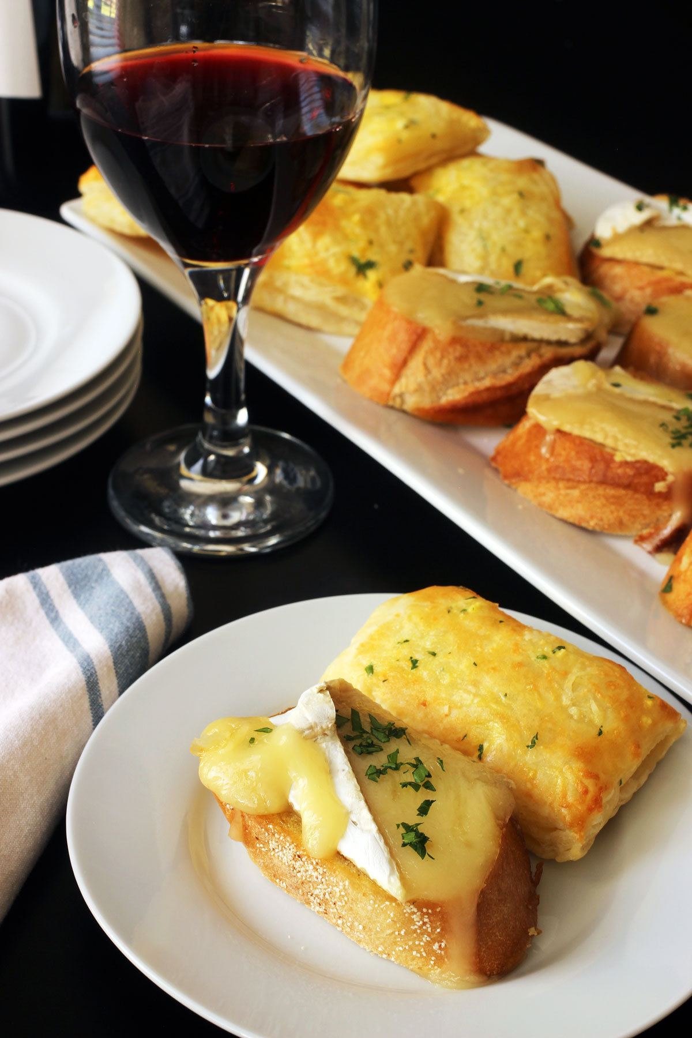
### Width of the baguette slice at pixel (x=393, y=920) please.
I'd say 2.0 inches.

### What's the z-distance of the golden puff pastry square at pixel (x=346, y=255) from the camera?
It's roughly 24.8 inches from the lens.

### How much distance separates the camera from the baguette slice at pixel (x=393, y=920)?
The baguette slice at pixel (x=393, y=920) sits about 13.7 inches away.

